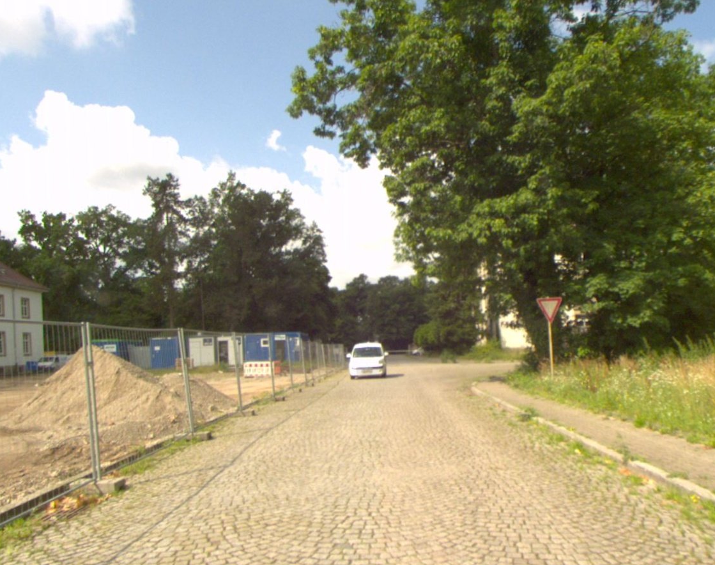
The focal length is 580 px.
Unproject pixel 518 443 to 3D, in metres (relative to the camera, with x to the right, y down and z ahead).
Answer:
(2.59, 2.57, 8.92)

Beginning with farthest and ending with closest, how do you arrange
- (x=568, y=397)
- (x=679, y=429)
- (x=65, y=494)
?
(x=568, y=397) → (x=679, y=429) → (x=65, y=494)

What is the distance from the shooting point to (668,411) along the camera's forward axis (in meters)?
9.14

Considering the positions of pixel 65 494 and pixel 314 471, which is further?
pixel 314 471

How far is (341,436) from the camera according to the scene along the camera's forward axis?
10.5 meters

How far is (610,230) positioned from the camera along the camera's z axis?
19.1 metres

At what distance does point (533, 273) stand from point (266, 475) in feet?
55.0

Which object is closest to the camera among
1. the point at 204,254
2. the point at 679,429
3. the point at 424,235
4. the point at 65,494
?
the point at 65,494

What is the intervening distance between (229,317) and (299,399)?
2090 inches

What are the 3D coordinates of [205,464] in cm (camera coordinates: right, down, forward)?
(-226, 274, 861)

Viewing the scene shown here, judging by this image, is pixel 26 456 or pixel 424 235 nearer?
pixel 26 456

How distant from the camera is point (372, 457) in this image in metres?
8.20

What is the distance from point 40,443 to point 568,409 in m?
11.9

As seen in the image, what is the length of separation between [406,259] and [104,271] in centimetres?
7091

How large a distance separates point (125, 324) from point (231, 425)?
72.9m

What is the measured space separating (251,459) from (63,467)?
10.2 feet

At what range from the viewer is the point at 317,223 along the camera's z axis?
81.0 m

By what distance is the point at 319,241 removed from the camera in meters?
79.2

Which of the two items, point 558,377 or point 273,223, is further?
point 273,223

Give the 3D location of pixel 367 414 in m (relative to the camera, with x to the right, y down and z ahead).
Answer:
(0.29, 3.16, 13.63)

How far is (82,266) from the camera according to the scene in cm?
8009

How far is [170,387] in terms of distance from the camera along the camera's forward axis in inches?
671

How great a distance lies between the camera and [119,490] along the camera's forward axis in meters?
7.13
